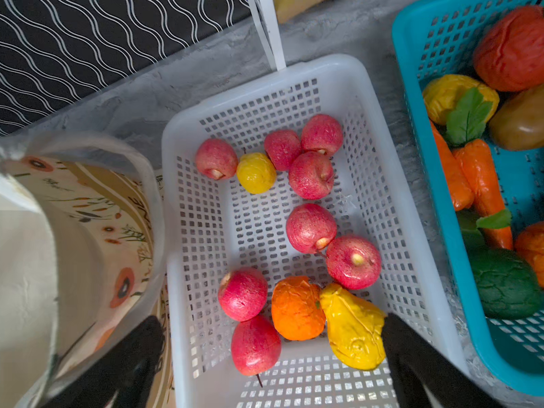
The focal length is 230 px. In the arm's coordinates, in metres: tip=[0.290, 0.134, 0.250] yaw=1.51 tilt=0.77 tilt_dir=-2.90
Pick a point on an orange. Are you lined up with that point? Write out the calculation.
Orange: at (296, 307)
Spot straight below the gripper: (315, 286)
Offset right in the picture ≈ -0.020 m
Offset up in the picture ≈ -0.019 m
Picture right, in the arm's axes = (cos(yaw), sin(yaw)) = (cos(1.51), sin(1.51)) = (0.061, 0.998)
Picture up, in the arm's axes = (-sin(yaw), cos(yaw)) = (-0.998, 0.061)
Move = offset right × picture right + offset up × picture up = -0.020 × (0.061, 0.998) + (-0.019) × (-0.998, 0.061) = (0.018, -0.021) m
Target = tip + move = (0.290, 0.134) + (0.018, -0.021) = (0.308, 0.113) m
Length of the move = √(0.018² + (-0.021)²) = 0.028 m
Lined up (within 0.02 m)? 0.028 ≥ 0.02, so no
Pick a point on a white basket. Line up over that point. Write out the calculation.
White basket: at (328, 72)
Spot straight below the gripper: (315, 286)
Offset right in the picture ≈ 0.032 m
Offset up in the picture ≈ 0.228 m
Picture right, in the arm's axes = (cos(yaw), sin(yaw)) = (cos(1.51), sin(1.51)) = (0.061, 0.998)
Picture up, in the arm's axes = (-sin(yaw), cos(yaw)) = (-0.998, 0.061)
Move = offset right × picture right + offset up × picture up = 0.032 × (0.061, 0.998) + 0.228 × (-0.998, 0.061) = (-0.226, 0.046) m
Target = tip + move = (0.290, 0.134) + (-0.226, 0.046) = (0.064, 0.180) m
Length of the move = √((-0.226)² + 0.046²) = 0.231 m
Already lined up (within 0.02 m)? 0.231 ≥ 0.02, so no
